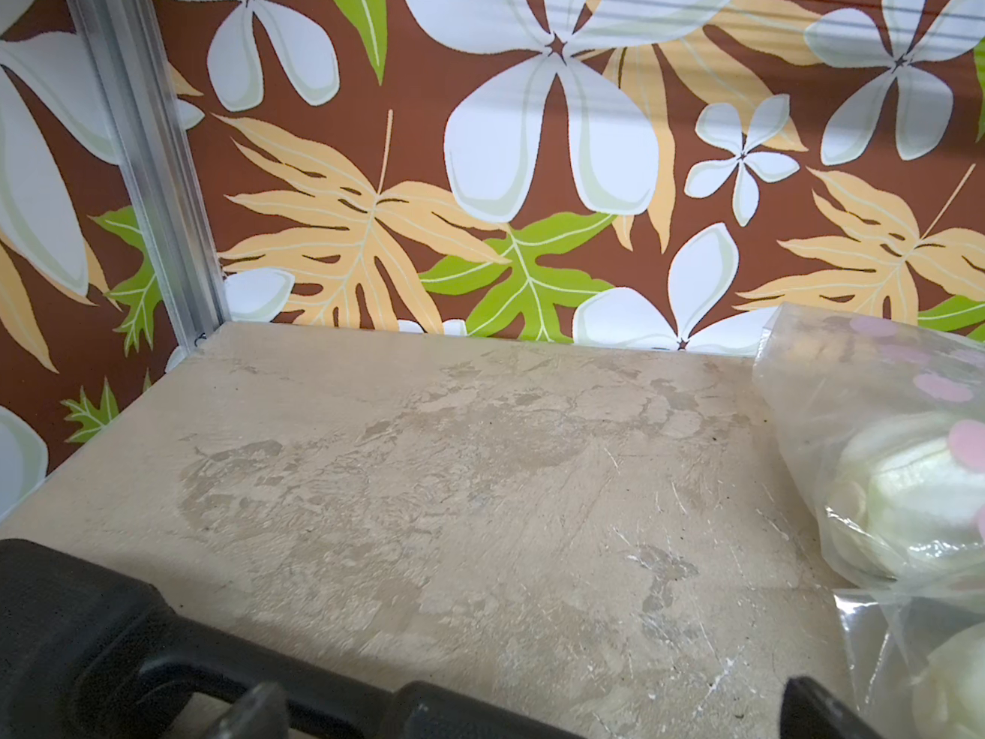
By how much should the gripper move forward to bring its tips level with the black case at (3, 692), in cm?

roughly 2.8 cm

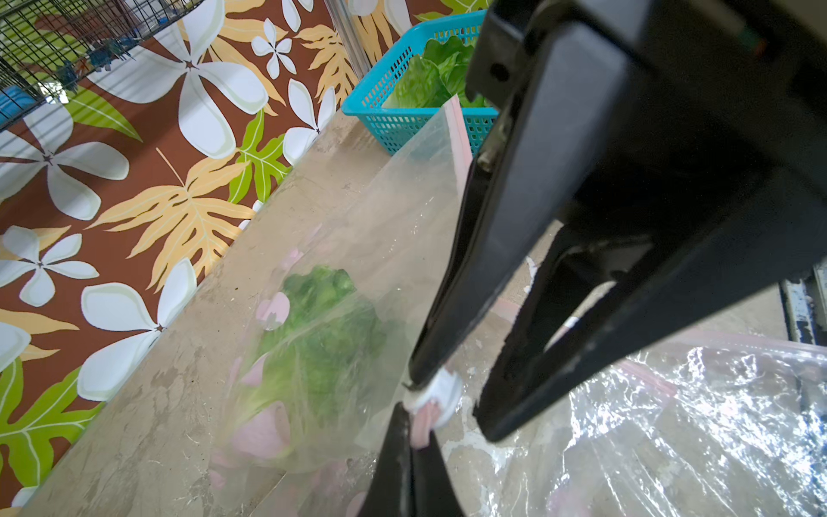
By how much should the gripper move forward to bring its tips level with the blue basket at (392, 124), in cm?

roughly 40.6 cm

